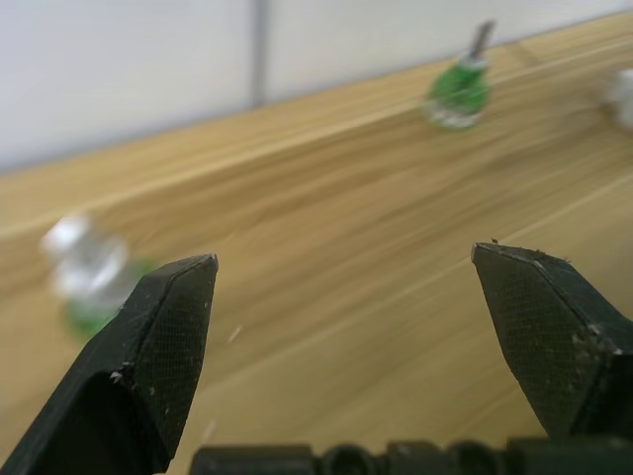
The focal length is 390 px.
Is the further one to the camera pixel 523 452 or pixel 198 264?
pixel 198 264

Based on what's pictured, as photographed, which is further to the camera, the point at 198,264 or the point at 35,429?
the point at 198,264

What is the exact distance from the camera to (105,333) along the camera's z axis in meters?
0.066

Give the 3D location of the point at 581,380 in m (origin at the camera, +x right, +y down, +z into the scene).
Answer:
(0.045, 0.024, 0.065)

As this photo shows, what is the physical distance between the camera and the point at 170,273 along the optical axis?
82 mm

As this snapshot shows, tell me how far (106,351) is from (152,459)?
2.2cm

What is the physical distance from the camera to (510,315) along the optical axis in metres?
0.087

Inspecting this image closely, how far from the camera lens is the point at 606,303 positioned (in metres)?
0.068

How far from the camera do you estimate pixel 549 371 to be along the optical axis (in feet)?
0.240

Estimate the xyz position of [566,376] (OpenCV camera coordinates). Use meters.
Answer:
(0.045, 0.025, 0.068)

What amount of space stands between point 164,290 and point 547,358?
0.074 meters

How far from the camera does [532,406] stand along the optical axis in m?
0.079

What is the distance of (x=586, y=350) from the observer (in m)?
0.064

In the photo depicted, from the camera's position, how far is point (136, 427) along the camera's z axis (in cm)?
6.4

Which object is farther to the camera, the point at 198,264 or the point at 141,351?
the point at 198,264

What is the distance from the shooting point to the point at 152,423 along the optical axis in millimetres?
65

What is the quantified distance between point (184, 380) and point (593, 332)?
7.4 centimetres

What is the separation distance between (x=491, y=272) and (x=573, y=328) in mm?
32

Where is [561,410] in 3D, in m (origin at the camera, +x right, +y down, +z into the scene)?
(0.044, 0.031, 0.069)

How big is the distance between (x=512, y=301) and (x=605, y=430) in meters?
0.030
